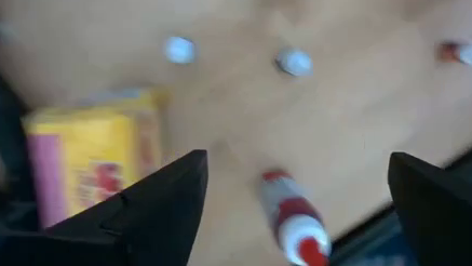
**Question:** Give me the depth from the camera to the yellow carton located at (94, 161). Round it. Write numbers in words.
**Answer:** Six inches

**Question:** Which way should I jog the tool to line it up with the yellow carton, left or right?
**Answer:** Left

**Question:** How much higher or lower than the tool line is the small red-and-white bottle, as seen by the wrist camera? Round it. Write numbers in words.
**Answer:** Three inches down

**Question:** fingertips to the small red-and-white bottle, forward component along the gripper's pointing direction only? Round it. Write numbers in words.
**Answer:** Three inches

